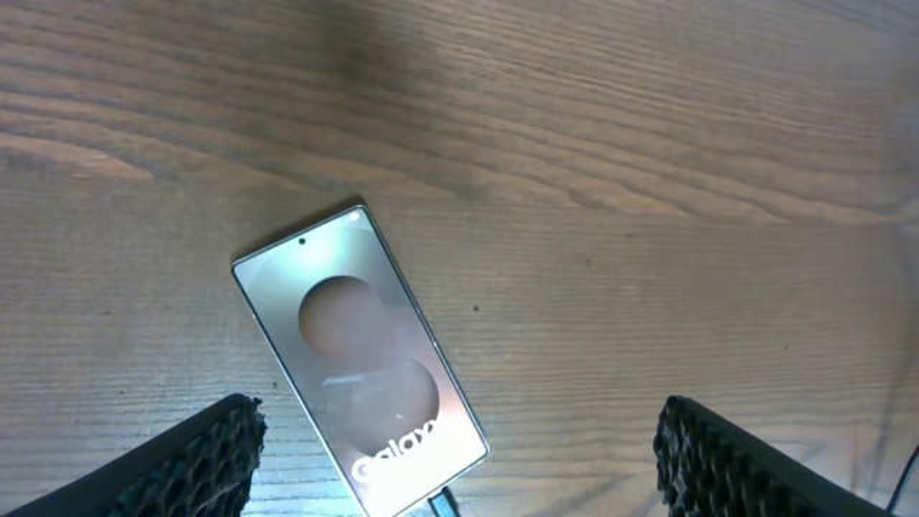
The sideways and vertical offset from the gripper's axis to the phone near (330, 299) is 7 centimetres to the left and 6 centimetres down.
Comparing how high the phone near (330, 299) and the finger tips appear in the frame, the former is higher.
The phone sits 26 centimetres from the camera.
